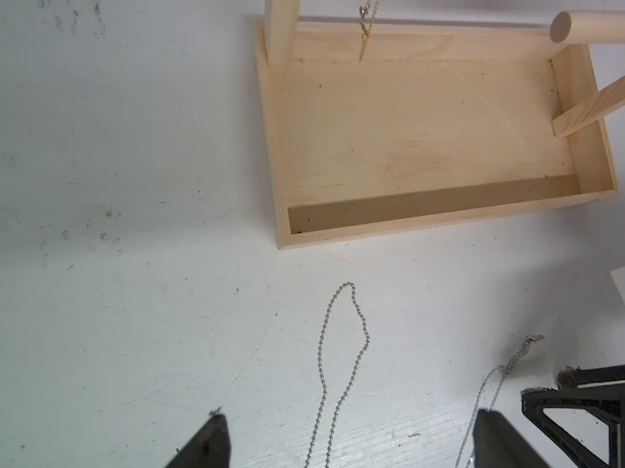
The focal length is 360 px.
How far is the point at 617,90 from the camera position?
25.5cm

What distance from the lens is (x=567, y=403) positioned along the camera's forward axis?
8.98 inches

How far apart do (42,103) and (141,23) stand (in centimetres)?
8.6

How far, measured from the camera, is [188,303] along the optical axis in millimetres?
262

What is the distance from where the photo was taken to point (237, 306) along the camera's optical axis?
10.46 inches

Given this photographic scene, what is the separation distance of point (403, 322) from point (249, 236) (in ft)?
0.442

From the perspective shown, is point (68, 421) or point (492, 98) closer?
point (68, 421)

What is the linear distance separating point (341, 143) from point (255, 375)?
0.581ft

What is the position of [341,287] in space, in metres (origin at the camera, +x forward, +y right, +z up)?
(0.276, 0.024, -0.039)

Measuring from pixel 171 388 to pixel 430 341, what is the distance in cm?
19.1

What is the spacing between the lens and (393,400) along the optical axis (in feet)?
0.892

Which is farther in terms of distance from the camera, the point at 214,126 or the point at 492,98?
the point at 492,98

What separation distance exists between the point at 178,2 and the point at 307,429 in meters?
0.314

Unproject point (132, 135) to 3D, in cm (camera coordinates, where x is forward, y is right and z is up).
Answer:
(27.0, -12.4, 6.6)

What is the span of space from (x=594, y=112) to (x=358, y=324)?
0.863ft

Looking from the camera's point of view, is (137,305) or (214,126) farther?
(214,126)

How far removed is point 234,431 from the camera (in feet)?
0.838

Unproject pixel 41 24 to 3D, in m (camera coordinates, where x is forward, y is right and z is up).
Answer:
(0.271, -0.184, 0.136)

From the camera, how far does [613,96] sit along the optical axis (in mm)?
260

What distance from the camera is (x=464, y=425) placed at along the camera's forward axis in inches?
10.91

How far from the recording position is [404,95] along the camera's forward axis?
0.991 ft
